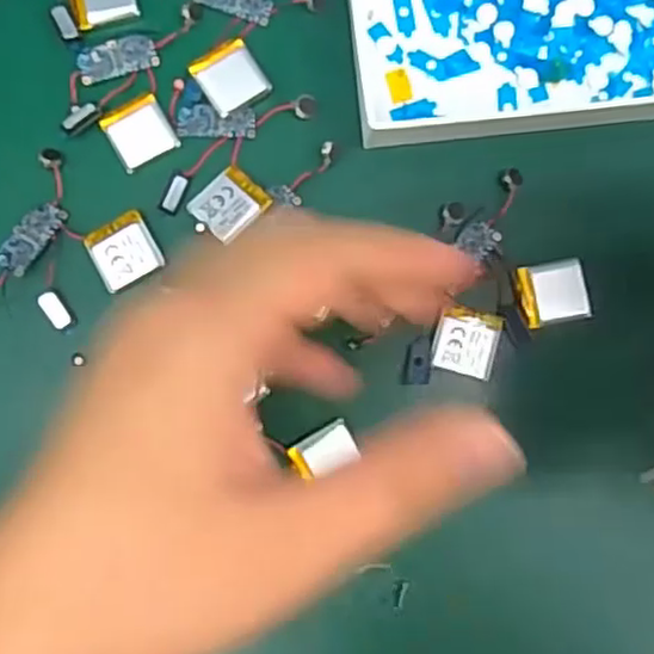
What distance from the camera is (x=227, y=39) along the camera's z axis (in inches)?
10.85

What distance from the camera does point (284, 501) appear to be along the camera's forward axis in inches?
6.27

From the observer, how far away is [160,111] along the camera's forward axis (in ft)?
0.90

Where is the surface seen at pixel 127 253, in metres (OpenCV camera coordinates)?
(-0.069, -0.025, 0.266)

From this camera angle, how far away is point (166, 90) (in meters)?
0.28

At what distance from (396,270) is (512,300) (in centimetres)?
9.6

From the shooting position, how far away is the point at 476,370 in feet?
0.87

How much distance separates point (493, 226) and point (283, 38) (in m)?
0.10

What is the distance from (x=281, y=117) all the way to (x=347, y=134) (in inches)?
0.97

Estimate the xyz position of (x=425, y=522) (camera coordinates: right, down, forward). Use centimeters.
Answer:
(2.0, 4.0, 16.0)

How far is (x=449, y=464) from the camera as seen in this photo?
0.16 meters

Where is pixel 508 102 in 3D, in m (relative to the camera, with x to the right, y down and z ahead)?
(0.065, -0.081, 0.277)

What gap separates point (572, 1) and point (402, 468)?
0.658 ft

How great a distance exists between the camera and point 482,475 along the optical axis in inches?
6.31

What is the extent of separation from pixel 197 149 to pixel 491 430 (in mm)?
159

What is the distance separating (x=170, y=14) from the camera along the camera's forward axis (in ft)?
0.91

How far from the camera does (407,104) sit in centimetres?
27.6

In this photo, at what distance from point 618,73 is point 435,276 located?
138 mm
